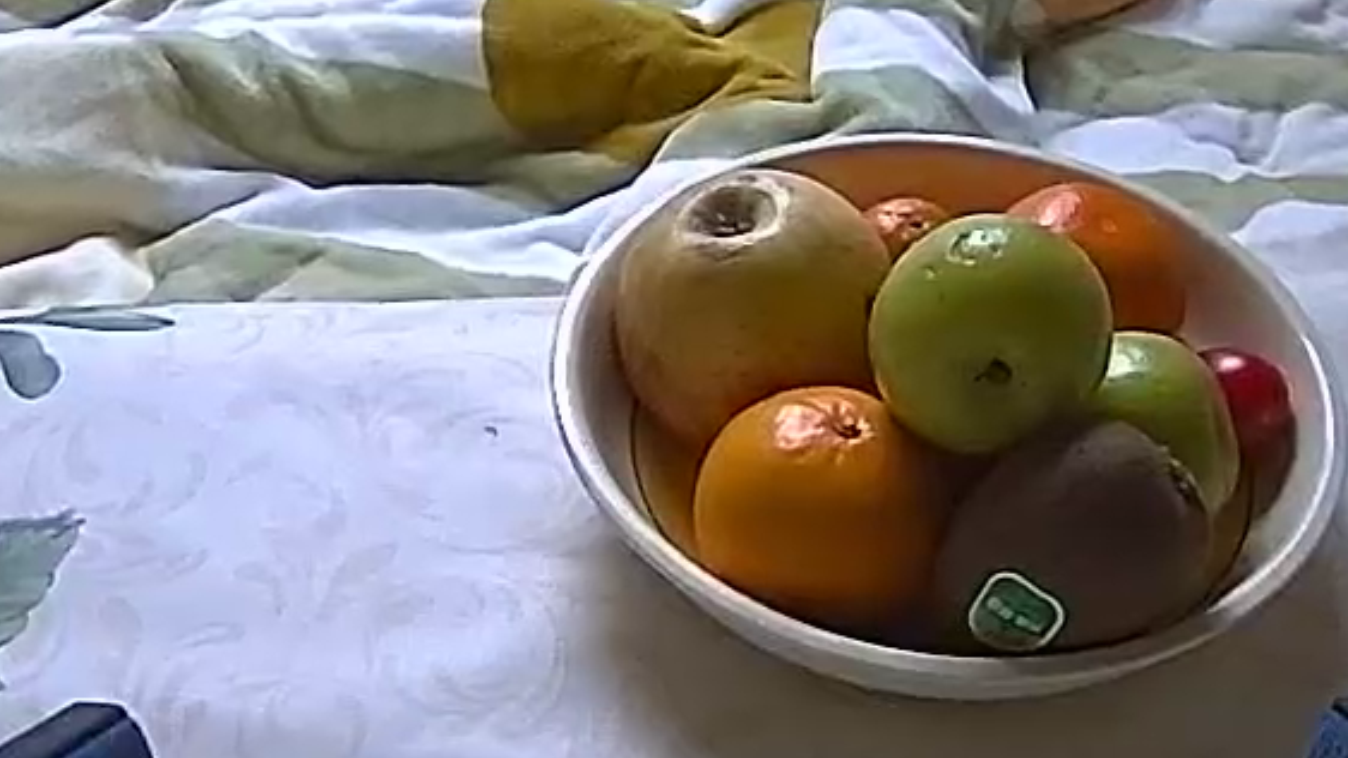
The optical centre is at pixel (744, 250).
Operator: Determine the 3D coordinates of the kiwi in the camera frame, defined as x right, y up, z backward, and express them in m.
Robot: (0.074, -0.046, -0.359)
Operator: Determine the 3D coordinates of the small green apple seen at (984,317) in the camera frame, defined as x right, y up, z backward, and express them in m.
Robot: (0.054, -0.001, -0.373)
